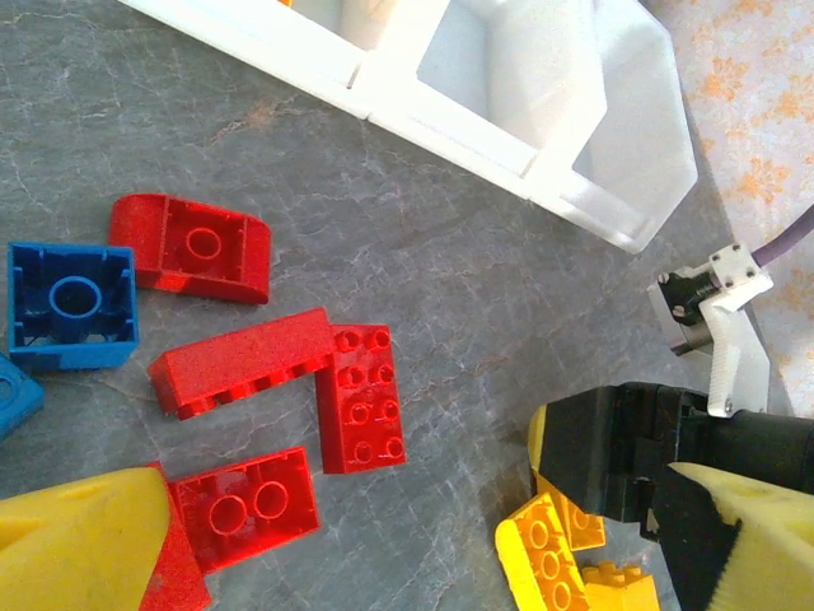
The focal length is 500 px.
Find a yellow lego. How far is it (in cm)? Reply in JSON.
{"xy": [536, 556], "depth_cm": 24.9}
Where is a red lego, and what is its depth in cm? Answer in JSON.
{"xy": [193, 248], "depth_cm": 19.6}
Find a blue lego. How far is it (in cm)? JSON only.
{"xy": [71, 293], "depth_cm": 15.0}
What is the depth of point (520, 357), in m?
0.313
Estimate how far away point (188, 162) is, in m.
0.221
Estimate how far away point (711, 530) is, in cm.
7.4
